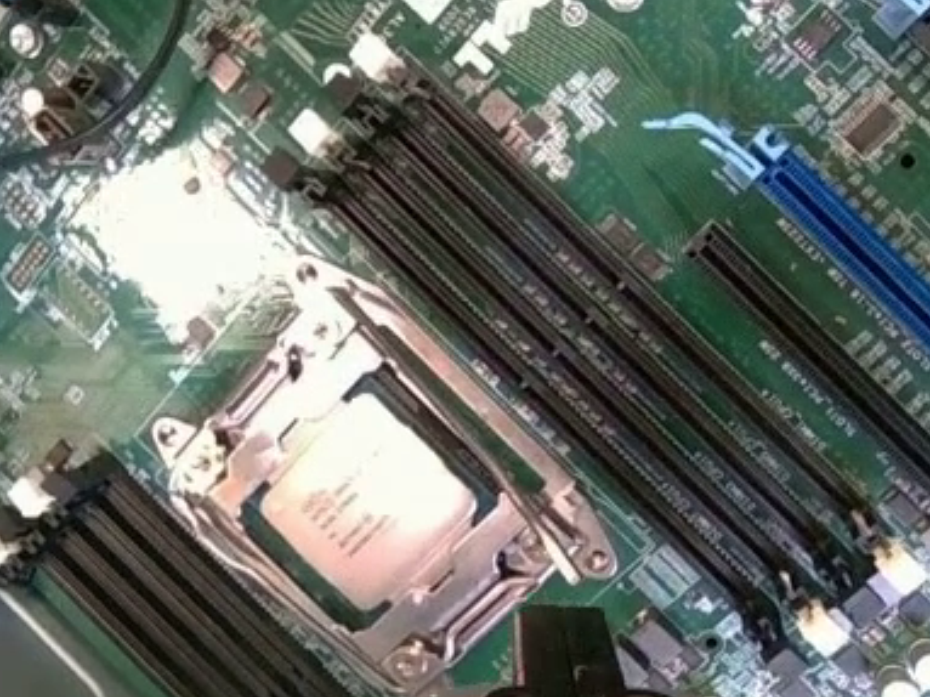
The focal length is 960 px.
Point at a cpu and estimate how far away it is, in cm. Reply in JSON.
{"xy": [355, 506], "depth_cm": 22.3}
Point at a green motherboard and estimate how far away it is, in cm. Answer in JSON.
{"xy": [683, 91], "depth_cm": 19.8}
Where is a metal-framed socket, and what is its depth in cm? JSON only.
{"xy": [552, 535], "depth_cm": 21.8}
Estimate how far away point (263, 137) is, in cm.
21.9
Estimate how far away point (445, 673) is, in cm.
23.2
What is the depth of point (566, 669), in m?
0.122
